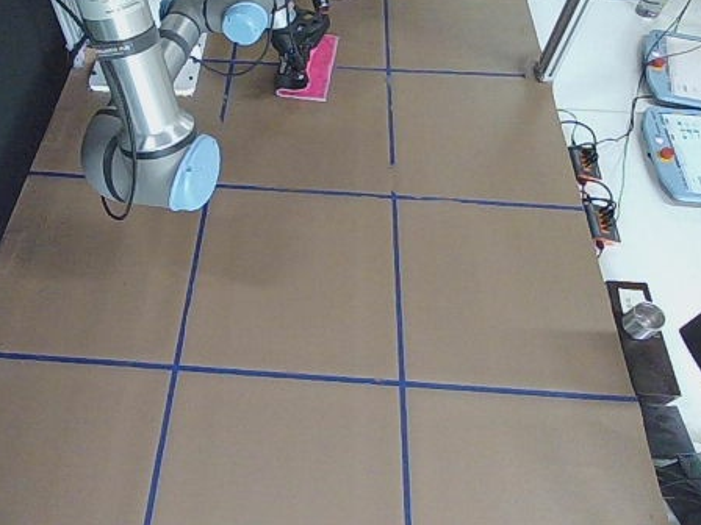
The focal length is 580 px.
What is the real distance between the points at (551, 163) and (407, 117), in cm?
33.7
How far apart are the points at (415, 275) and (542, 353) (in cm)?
26.1
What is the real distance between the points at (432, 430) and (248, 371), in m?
0.328
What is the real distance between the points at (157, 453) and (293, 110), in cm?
81.5
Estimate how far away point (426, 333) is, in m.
1.065
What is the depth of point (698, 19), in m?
1.756
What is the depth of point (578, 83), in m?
1.594
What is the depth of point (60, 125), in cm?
135.6
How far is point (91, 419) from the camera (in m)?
0.976
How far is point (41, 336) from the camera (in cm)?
106.1
